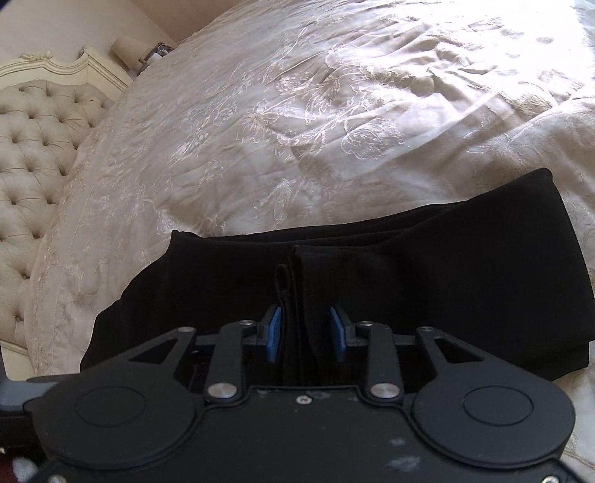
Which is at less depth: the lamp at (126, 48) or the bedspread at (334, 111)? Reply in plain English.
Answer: For the lamp at (126, 48) versus the bedspread at (334, 111), closer to the camera is the bedspread.
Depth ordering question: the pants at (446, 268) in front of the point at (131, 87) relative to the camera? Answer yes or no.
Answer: yes
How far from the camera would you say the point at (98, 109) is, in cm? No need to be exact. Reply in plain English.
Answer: The distance from the camera to the point at (98, 109) is 103 centimetres.
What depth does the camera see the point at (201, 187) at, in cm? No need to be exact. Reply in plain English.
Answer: The camera is separated from the point at (201, 187) by 34 centimetres.
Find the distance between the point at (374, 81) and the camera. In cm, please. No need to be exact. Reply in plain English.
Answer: In camera coordinates, the point at (374, 81) has a depth of 27 centimetres.
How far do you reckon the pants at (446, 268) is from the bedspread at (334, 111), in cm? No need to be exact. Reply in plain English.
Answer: The direct distance between the pants at (446, 268) and the bedspread at (334, 111) works out to 22 centimetres.
